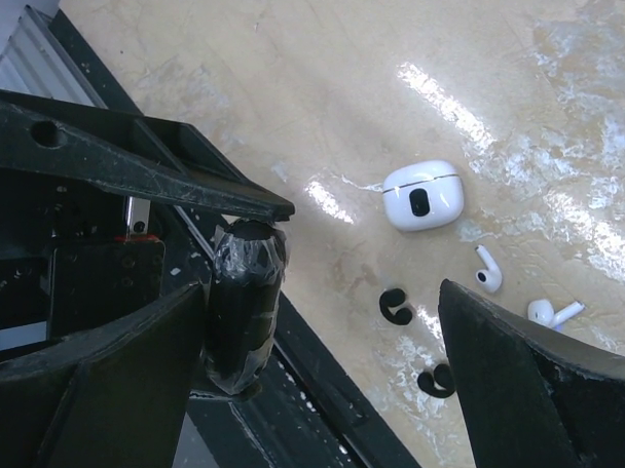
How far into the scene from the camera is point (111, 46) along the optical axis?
0.462 m

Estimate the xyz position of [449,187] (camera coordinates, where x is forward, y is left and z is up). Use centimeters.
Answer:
(26.1, -8.9, 3.0)

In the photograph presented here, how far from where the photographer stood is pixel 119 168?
13.2cm

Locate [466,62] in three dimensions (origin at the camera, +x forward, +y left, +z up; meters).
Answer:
(0.280, -0.108, 0.121)

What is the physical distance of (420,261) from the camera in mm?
288

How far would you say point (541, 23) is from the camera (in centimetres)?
25.9

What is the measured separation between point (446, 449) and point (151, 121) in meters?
0.273

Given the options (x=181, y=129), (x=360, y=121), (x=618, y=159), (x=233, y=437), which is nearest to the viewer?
(x=181, y=129)

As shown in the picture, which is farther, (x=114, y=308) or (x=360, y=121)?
(x=360, y=121)

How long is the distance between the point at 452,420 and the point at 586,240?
14.7cm

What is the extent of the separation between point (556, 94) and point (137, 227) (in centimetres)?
26.2

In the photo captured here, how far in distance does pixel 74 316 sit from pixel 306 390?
201 millimetres

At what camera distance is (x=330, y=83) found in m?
0.330

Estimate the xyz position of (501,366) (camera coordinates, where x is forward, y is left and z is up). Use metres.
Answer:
(0.093, -0.044, -0.031)

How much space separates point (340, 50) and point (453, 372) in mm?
278

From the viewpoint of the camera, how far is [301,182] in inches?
13.28

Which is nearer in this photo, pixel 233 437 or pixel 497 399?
pixel 497 399

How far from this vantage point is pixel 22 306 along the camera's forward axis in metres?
0.168

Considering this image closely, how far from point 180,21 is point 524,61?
32.9 cm

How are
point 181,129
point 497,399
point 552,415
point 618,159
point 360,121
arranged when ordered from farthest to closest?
point 360,121, point 618,159, point 181,129, point 497,399, point 552,415

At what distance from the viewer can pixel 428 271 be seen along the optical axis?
0.285 m

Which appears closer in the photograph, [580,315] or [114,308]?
[114,308]

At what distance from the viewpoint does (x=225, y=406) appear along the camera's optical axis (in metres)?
0.352
